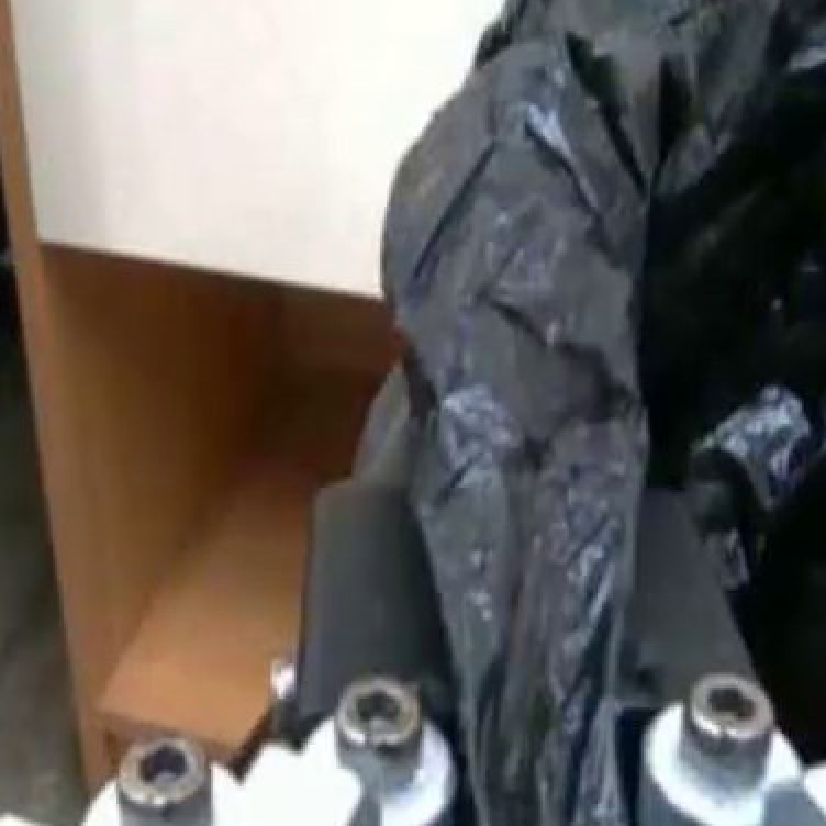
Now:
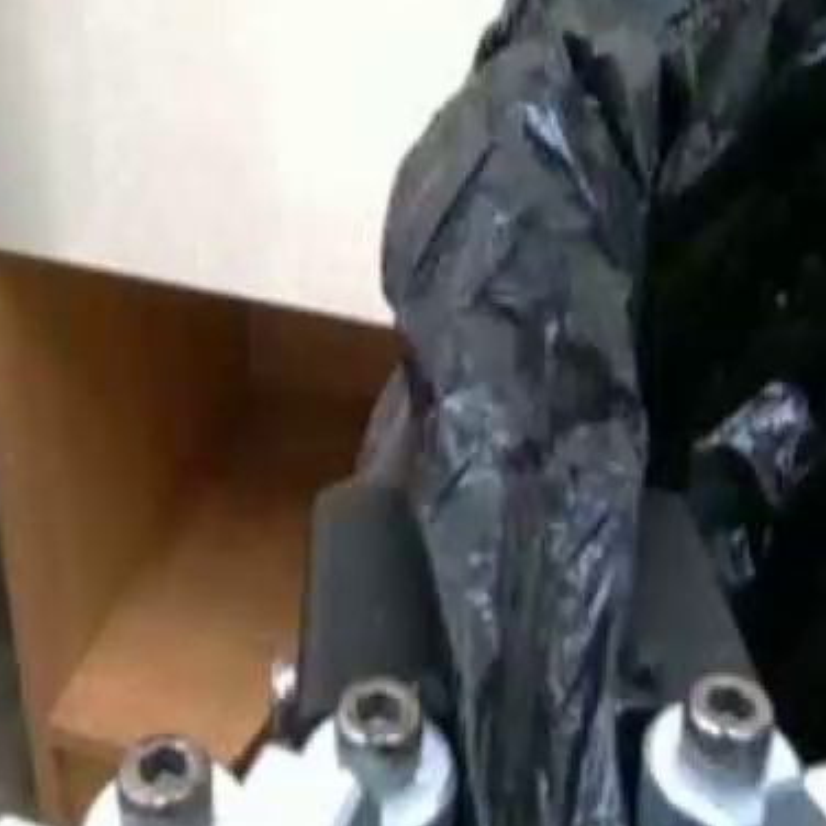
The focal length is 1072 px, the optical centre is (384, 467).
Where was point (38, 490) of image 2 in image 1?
[87, 479]
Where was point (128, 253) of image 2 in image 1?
[177, 243]
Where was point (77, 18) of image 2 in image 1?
[127, 13]
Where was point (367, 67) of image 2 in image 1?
[415, 52]
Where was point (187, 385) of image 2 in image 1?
[226, 372]
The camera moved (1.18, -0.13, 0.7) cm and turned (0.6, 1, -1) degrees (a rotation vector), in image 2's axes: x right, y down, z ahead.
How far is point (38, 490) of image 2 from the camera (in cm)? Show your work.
Same point in image 1: (87, 479)
Lens distortion: small
With the camera's turn undone = (87, 479) rotated by (-0.6, -1, 1) degrees = (66, 485)
Shift in x = 66 − 38 = 28 px
Pixels from centre = 66 − 384 = -318 px
Depth = (focal length × move right − pixels from centre × move ahead) ÷ shift = (1072 × 1.18 − (-318) × 0.7) ÷ 28 = (1264.96 − (-222.6)) ÷ 28 = 1487.56 ÷ 28 = 53.1 cm
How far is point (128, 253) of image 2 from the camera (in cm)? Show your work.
Same point in image 1: (177, 243)
Lens distortion: small, but non-square pixels can throw off triangulation
Depth ≈ 43.6 cm
